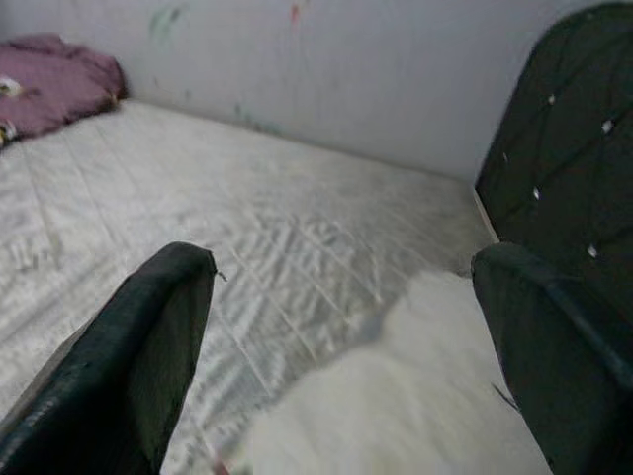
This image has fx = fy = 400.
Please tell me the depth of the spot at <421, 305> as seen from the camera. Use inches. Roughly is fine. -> The spot at <421, 305> sits about 21 in away.
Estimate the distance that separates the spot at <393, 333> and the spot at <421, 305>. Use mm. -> 87 mm
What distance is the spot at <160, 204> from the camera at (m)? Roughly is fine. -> Its depth is about 0.87 m.
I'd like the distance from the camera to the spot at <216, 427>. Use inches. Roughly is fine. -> 19 in.
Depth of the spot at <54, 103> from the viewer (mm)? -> 1161 mm.
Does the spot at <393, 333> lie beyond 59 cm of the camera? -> no
